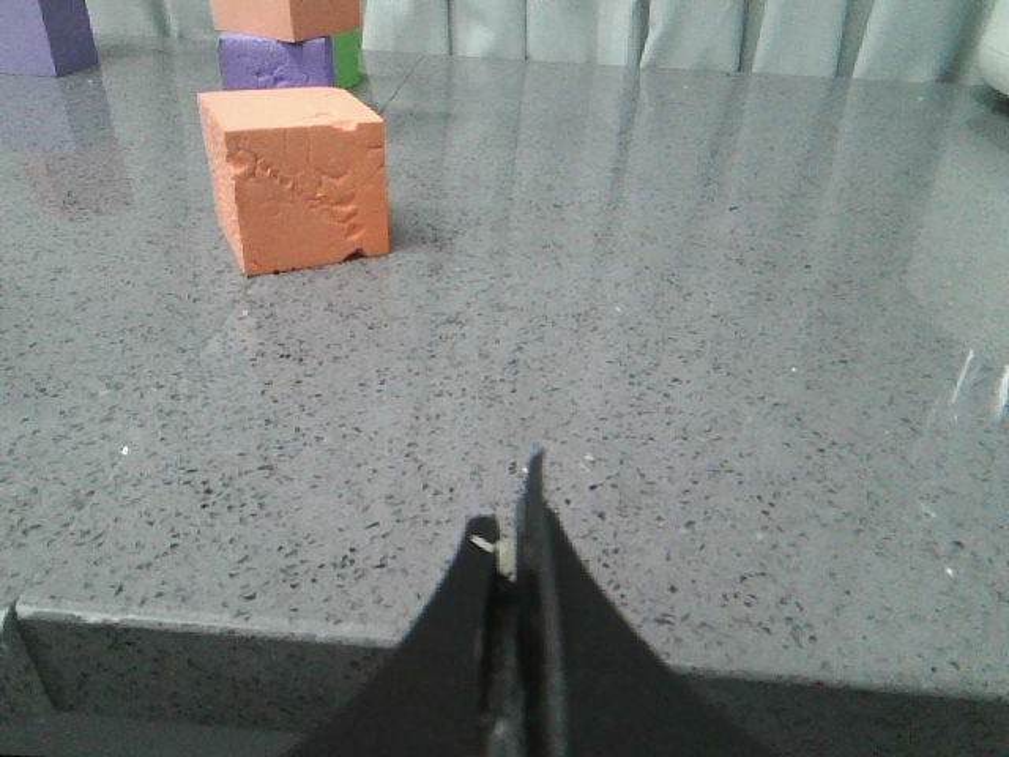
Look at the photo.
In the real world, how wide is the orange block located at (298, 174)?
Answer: 2.8 inches
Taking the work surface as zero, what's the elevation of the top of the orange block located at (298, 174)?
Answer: 2.4 inches
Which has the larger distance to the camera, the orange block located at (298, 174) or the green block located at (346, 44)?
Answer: the green block
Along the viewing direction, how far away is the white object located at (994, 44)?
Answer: 23.7 inches
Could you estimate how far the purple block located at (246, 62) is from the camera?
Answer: 17.1 inches
